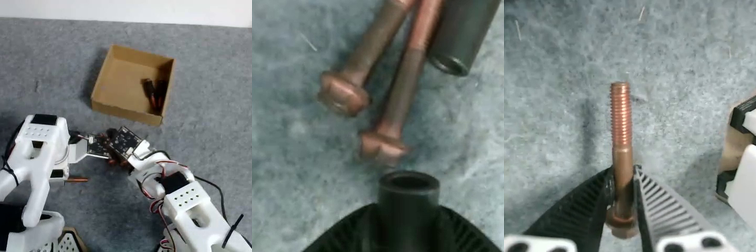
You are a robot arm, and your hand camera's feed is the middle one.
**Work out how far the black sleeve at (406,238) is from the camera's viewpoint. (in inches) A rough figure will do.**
4 in.

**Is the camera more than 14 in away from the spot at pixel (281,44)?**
No.

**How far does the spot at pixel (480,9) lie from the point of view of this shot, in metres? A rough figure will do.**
0.15 m.

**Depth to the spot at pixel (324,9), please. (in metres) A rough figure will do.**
0.16 m.

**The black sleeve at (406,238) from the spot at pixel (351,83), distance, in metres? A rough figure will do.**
0.06 m.

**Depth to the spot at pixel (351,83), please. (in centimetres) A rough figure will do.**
14 cm.

